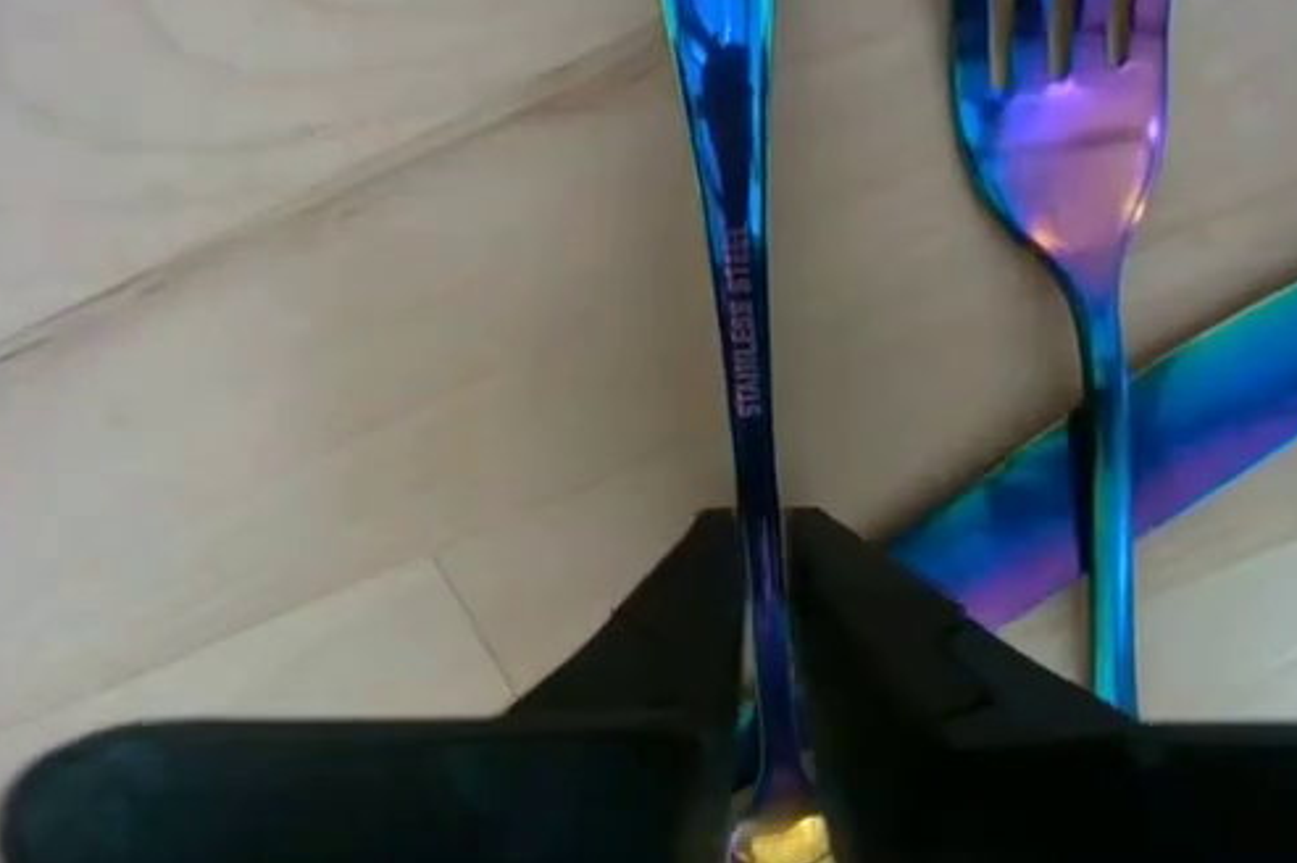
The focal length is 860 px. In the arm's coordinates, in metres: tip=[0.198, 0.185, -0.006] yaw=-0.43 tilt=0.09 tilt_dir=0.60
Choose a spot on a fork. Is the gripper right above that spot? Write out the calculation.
Fork: at (1074, 138)
Spot straight below the gripper: (766, 528)
Error right in the image ≈ 0.035 m
Error up in the image ≈ 0.051 m
Image right, in the arm's axes = (cos(yaw), sin(yaw)) = (cos(-0.43), sin(-0.43)) = (0.909, -0.417)
Image up, in the arm's axes = (-sin(yaw), cos(yaw)) = (0.417, 0.909)
Move = error right * image right + error up * image up = 0.035 * (0.909, -0.417) + 0.051 * (0.417, 0.909) = (0.053, 0.032) m
Goal = tip + move = (0.198, 0.185) + (0.053, 0.032) = (0.251, 0.217) m
Distance to move = sqrt(0.053^2 + 0.032^2) = 0.062 m
Lined up (within 0.02 m)? 0.062 >= 0.02, so no
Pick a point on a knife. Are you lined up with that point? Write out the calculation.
Knife: at (1243, 401)
Spot straight below the gripper: (766, 528)
Error right in the image ≈ 0.061 m
Error up in the image ≈ 0.019 m
Image right, in the arm's axes = (cos(yaw), sin(yaw)) = (cos(-0.43), sin(-0.43)) = (0.909, -0.417)
Image up, in the arm's axes = (-sin(yaw), cos(yaw)) = (0.417, 0.909)
Move = error right * image right + error up * image up = 0.061 * (0.909, -0.417) + 0.019 * (0.417, 0.909) = (0.063, -0.008) m
Goal = tip + move = (0.198, 0.185) + (0.063, -0.008) = (0.261, 0.177) m
Distance to move = sqrt(0.063^2 + (-0.008)^2) = 0.064 m
Lined up (within 0.02 m)? 0.064 >= 0.02, so no
